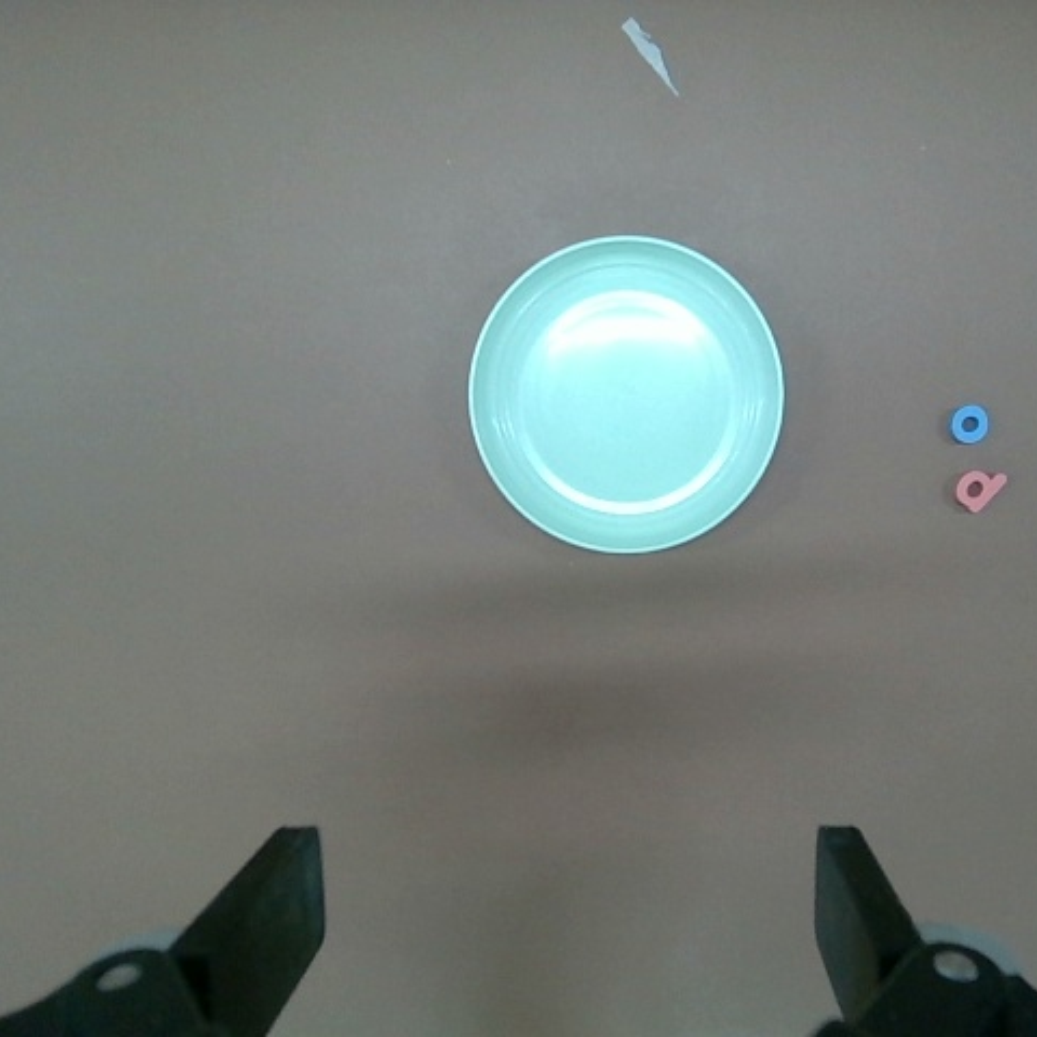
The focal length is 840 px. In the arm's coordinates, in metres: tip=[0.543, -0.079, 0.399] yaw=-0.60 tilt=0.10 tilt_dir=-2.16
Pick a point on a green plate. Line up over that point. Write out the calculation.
Green plate: pixel (625, 394)
Going straight down, the gripper lands at: (608, 511)
Gap right in the image: about 0.012 m
Gap up in the image: about 0.076 m
Image right, in the arm's axes = (cos(yaw), sin(yaw)) = (cos(-0.60), sin(-0.60)) = (0.825, -0.565)
Image up, in the arm's axes = (-sin(yaw), cos(yaw)) = (0.565, 0.825)
Move = gap right * image right + gap up * image up = 0.012 * (0.825, -0.565) + 0.076 * (0.565, 0.825) = (0.053, 0.056) m
Goal = tip + move = (0.543, -0.079) + (0.053, 0.056) = (0.596, -0.023) m
Distance to move = sqrt(0.053^2 + 0.056^2) = 0.077 m
Lined up before the move (within 0.02 m)? 0.077 >= 0.02, so no
